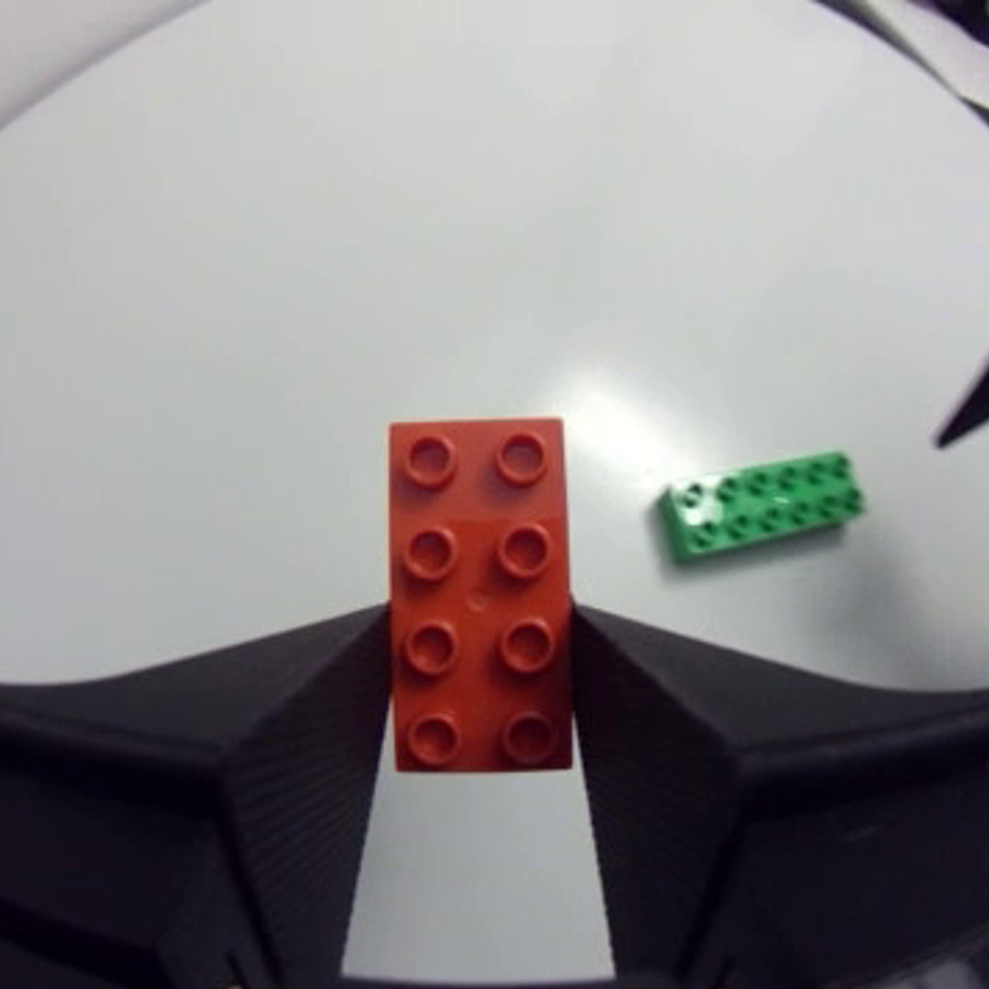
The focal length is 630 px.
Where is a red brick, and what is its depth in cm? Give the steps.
Pixel: (481, 590)
Edges: (480, 420), (480, 770)
Span in the image = 770 − 420 = 350 px
Physical span ≈ 6.4 cm
Depth = focal length × physical span ÷ span in the image = 630 × 6.4 ÷ 350 = 11.5 cm
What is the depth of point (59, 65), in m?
0.369
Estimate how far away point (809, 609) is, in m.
0.243
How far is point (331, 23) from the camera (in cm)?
40.4
